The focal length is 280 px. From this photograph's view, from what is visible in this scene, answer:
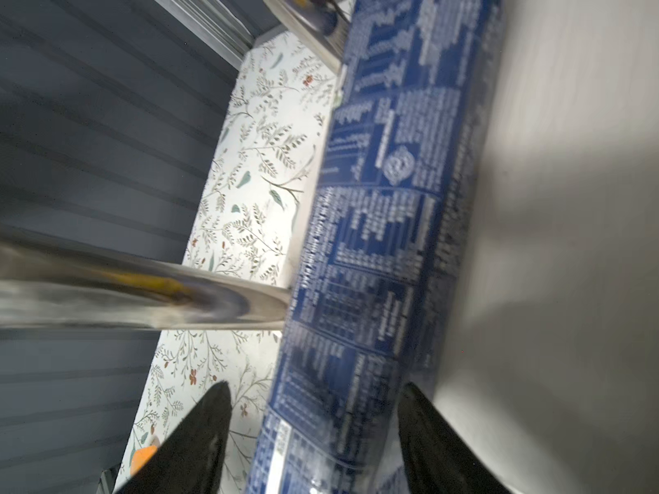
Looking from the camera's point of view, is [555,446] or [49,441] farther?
[49,441]

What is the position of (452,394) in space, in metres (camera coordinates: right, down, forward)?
(0.050, 0.057, 0.118)

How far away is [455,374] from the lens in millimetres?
119

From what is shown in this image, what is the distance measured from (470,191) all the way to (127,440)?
64.4cm

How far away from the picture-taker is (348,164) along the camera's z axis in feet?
0.406

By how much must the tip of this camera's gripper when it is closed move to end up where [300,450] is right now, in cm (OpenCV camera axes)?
(-0.5, 2.5, 1.3)

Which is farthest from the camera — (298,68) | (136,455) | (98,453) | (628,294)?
(98,453)

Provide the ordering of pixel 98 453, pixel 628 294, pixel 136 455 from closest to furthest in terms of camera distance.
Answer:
pixel 628 294 → pixel 136 455 → pixel 98 453

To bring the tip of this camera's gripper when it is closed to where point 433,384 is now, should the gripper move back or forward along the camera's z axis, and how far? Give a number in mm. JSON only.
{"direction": "forward", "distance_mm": 25}

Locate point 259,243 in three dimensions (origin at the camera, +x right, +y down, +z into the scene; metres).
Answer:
(-0.084, -0.005, 0.323)

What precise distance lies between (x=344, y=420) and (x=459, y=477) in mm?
49

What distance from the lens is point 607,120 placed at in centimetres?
10.6

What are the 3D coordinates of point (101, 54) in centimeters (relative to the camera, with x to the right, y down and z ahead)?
(-31.6, -25.0, 36.1)

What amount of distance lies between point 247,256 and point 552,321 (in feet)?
0.951

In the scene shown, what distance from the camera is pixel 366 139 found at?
0.121 m

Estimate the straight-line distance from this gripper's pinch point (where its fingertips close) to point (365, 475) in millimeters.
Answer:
32

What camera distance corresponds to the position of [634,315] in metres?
0.093

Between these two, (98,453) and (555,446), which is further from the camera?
(98,453)

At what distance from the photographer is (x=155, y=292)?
109mm

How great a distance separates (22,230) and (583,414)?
19.0 cm

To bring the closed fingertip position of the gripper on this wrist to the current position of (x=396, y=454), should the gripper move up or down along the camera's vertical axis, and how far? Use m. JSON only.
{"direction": "down", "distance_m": 0.024}

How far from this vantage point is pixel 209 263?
38.1cm

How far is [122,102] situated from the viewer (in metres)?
0.388

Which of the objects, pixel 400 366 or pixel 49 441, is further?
pixel 49 441

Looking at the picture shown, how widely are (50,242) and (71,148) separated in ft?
1.276

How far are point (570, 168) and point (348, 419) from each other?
4.75 inches

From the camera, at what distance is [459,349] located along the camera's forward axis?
120 mm
